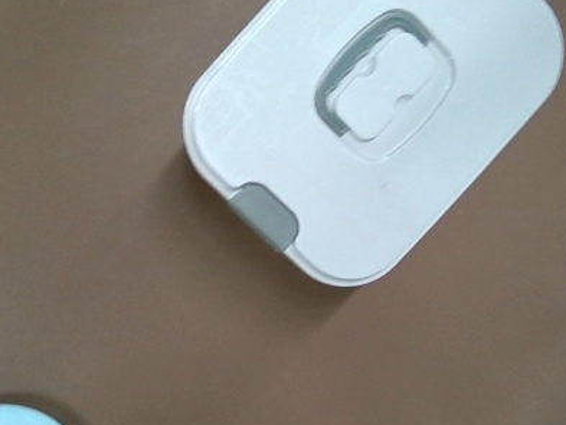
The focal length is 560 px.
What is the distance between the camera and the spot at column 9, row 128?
585 millimetres
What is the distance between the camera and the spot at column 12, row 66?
586 millimetres
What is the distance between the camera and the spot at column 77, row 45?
599 millimetres
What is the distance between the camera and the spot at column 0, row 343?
580 millimetres
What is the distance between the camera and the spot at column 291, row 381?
645 millimetres
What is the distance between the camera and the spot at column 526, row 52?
530 millimetres
